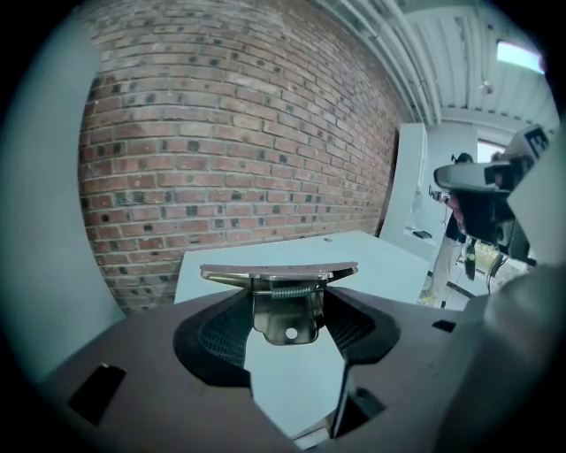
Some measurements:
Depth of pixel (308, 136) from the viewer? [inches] 22.8
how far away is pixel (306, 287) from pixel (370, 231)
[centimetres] 149.9
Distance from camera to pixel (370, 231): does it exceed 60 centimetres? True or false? true
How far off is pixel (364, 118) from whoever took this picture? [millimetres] 734
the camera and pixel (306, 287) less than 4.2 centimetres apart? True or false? false
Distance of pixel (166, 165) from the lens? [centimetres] 34.3
